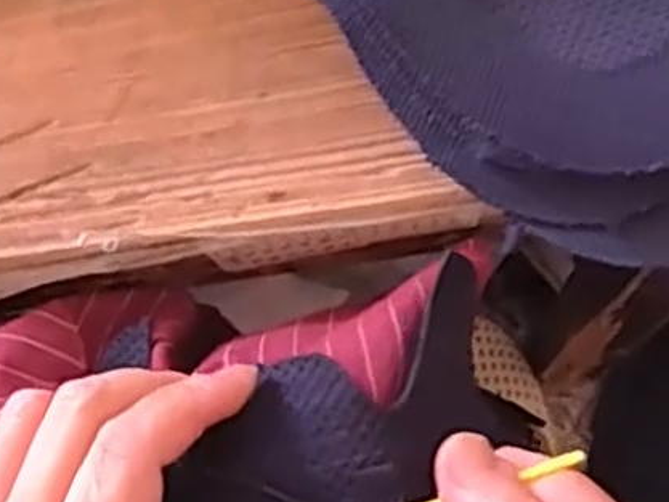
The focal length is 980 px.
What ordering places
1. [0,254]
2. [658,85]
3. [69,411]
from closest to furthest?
1. [69,411]
2. [658,85]
3. [0,254]

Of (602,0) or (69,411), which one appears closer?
(69,411)

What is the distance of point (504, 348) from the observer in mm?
756

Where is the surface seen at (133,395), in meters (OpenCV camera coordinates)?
(-0.060, 0.042, 0.299)

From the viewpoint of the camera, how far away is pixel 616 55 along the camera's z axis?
0.32 meters

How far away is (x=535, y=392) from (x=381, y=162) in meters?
0.43

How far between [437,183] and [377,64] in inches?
2.04

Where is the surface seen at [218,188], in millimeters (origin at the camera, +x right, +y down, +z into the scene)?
(-43, -24, 364)

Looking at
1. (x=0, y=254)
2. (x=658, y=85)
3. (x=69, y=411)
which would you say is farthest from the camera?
(x=0, y=254)

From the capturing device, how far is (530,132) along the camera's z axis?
322mm

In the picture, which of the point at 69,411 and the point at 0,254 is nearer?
the point at 69,411

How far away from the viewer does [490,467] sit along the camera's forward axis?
304 mm

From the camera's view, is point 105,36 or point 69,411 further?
point 105,36

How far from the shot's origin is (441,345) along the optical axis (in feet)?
1.11

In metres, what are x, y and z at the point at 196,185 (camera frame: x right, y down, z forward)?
(-0.051, -0.025, 0.364)

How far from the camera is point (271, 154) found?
36.9cm

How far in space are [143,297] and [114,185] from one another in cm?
6.1

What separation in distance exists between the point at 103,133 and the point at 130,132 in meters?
0.01

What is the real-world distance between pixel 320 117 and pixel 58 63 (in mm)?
107

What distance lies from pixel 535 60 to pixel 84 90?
173mm

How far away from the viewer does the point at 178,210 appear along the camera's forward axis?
36.1cm

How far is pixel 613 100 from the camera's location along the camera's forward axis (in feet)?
1.06

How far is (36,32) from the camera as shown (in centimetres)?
38.6
